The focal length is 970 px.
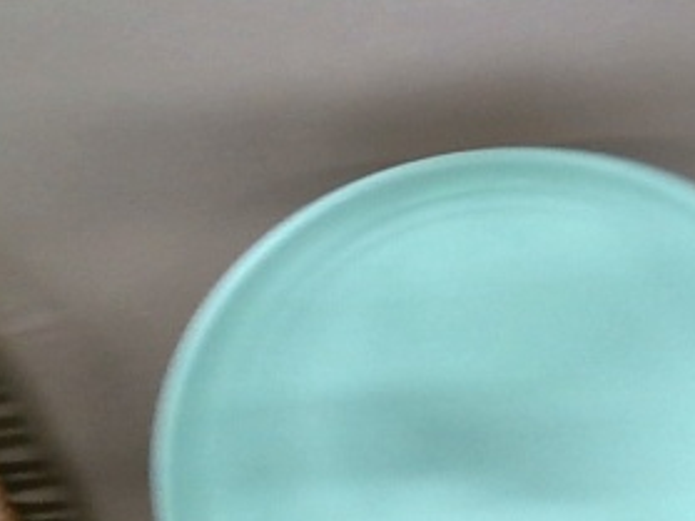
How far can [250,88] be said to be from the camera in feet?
0.860

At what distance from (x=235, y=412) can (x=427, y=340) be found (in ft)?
0.192

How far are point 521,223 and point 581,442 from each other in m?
0.068

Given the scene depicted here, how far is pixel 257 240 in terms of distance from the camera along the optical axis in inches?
10.82

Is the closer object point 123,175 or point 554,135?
point 554,135

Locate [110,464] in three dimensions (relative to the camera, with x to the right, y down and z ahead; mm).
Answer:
(-71, 62, 303)

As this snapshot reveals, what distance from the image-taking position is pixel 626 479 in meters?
0.273

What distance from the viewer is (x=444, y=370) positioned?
272 millimetres

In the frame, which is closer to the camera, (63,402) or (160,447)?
(160,447)

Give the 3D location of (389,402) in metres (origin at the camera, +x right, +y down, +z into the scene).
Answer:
(0.013, 0.041, 0.278)

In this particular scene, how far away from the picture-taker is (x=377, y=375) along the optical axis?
27.6 centimetres

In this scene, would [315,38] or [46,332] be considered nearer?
[315,38]

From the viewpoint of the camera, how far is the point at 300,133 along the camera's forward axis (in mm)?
264

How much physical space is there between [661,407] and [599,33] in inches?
4.15

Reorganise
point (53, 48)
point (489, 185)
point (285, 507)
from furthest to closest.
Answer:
1. point (285, 507)
2. point (53, 48)
3. point (489, 185)

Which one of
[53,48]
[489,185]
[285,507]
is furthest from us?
[285,507]

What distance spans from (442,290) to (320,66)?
6.8 cm

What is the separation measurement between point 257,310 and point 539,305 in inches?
3.02

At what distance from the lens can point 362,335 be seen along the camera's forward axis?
273 mm

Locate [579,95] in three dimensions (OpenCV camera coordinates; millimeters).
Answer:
(61, -43, 249)

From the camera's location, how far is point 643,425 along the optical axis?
26.8 cm

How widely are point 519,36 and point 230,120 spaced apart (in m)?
0.080

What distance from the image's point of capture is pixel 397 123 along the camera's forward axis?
259mm
